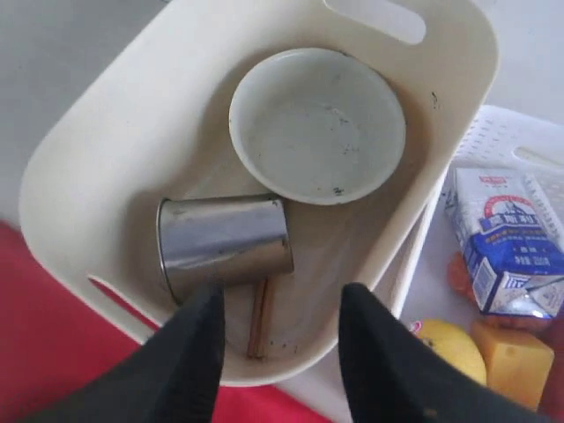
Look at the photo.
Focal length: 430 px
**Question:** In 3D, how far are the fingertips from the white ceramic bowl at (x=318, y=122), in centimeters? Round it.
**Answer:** 26cm

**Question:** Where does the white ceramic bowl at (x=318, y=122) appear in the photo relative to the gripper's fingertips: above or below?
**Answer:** above

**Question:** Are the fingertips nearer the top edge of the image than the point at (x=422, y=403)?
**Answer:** yes

